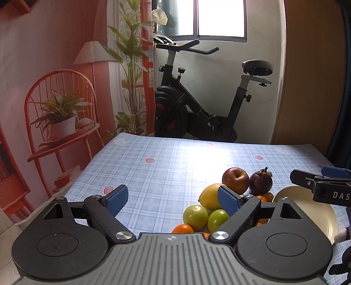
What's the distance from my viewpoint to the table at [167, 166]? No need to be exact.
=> Looks like 45 centimeters.
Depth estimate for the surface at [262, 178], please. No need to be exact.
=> Roughly 32 centimeters.
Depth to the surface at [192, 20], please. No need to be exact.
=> About 124 centimeters from the camera.
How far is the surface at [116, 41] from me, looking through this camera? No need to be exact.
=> It's about 76 centimeters away.
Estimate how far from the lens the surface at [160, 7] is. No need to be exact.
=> Its depth is about 130 centimeters.
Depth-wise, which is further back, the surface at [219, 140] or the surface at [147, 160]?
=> The surface at [219, 140], I'd say.
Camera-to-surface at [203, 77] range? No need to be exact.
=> It's about 131 centimeters away.
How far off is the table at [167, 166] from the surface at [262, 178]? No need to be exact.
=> approx 26 centimeters
